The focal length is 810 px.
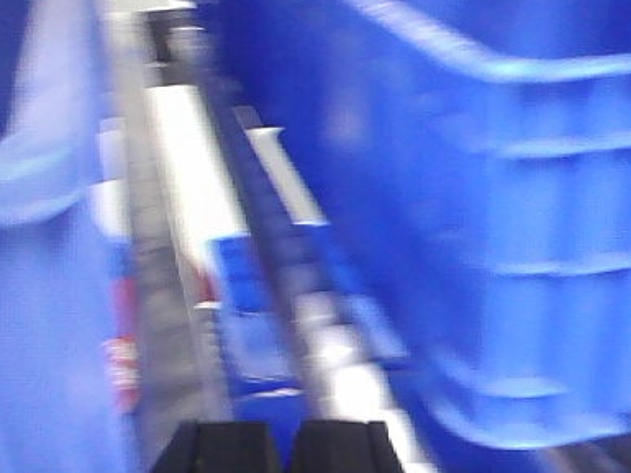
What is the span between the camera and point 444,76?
11.92 inches

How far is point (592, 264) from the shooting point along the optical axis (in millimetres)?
301

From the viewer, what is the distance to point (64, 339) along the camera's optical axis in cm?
22.9

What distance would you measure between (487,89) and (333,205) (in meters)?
0.227

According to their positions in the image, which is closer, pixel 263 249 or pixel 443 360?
pixel 443 360

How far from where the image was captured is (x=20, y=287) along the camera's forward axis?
0.211 m

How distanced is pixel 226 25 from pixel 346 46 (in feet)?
1.125

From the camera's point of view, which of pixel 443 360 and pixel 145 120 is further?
pixel 145 120

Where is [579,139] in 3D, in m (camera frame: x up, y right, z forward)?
(0.032, 0.087, 0.277)

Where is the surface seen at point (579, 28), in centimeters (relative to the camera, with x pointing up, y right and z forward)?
(17.6, 22.2, 70.6)

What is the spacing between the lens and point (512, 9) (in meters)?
0.684

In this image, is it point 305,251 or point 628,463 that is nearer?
point 628,463

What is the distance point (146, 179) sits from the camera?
0.537m

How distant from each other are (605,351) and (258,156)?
33.9cm

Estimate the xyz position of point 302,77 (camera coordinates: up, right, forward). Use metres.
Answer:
(0.102, -0.009, 0.520)

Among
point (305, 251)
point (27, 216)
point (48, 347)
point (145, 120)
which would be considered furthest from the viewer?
point (145, 120)

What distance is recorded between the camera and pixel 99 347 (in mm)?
257

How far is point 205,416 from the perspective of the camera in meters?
0.332

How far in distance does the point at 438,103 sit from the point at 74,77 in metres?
0.139

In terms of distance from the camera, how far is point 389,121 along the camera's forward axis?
37.2cm

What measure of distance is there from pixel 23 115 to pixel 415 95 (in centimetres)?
16.9

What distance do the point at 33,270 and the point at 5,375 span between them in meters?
0.036

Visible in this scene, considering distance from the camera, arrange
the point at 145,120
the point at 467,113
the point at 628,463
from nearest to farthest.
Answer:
the point at 467,113, the point at 628,463, the point at 145,120
